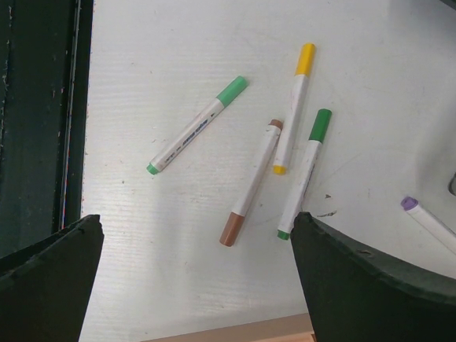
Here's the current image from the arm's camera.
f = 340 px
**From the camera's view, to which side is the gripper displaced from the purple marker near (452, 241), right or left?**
left

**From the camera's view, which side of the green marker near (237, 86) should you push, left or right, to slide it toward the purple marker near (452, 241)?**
left

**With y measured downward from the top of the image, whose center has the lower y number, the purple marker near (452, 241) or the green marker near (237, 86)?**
the green marker

